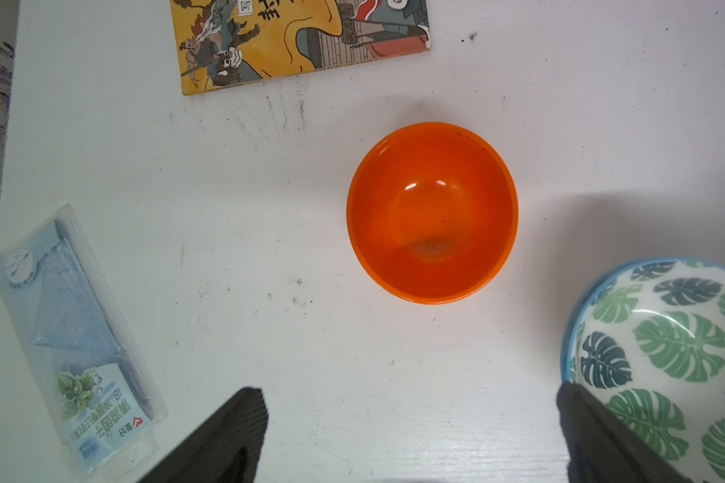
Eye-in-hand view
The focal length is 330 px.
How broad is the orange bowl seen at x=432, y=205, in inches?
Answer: 4.3 in
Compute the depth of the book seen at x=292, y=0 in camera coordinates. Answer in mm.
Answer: 296 mm
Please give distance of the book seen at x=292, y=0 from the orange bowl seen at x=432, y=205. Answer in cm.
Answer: 21.6 cm
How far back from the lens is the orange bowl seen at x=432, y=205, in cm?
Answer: 25.9 cm
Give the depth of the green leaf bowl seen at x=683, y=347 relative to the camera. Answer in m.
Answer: 0.218 m
